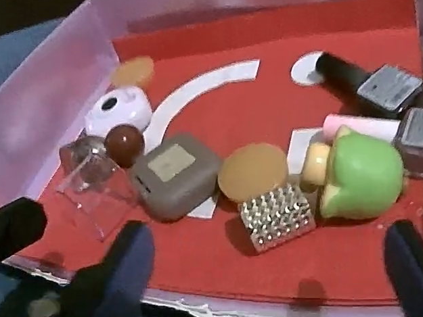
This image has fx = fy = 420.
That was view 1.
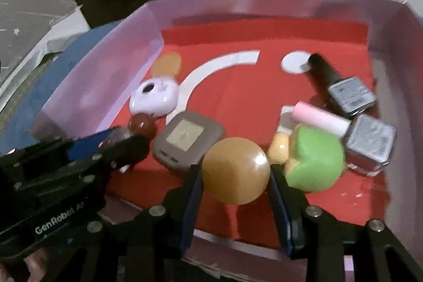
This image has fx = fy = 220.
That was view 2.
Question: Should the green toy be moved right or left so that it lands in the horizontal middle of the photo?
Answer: left

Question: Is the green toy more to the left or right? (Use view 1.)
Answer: right

